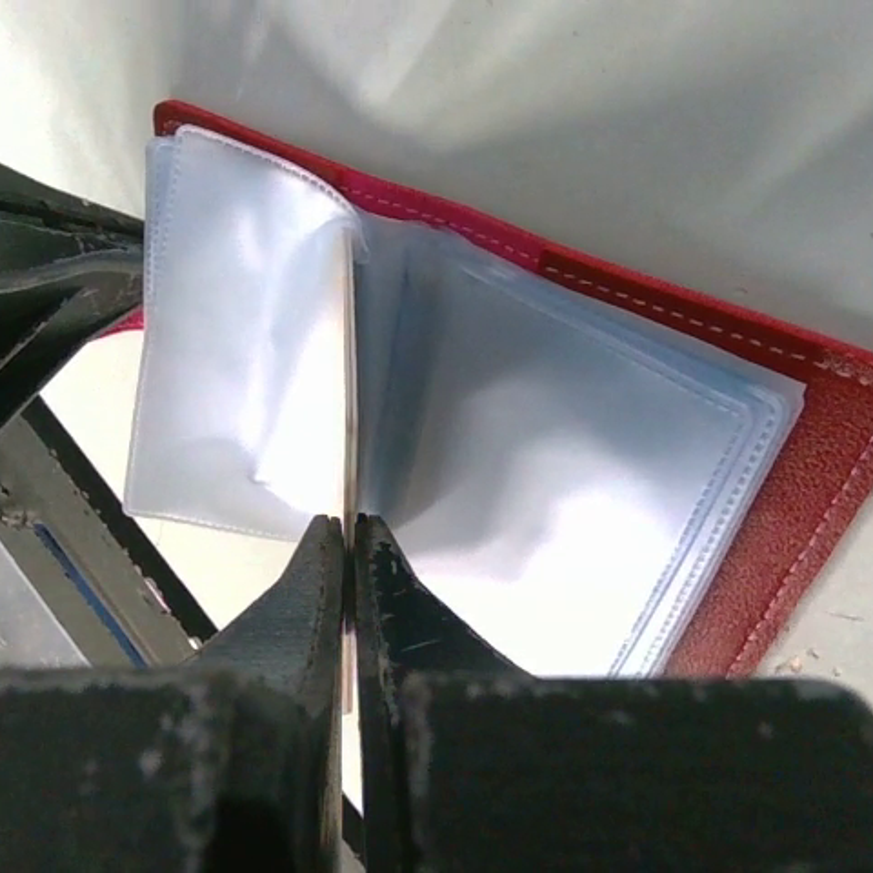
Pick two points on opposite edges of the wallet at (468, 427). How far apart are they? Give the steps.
Physical span ≈ 14.4 cm
Endpoints: (145, 310), (826, 557)
Span in the image = √((826 - 145)² + (557 - 310)²) = 724 px
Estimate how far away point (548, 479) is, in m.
0.150
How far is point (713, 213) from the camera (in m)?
0.113
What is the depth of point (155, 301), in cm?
17.9
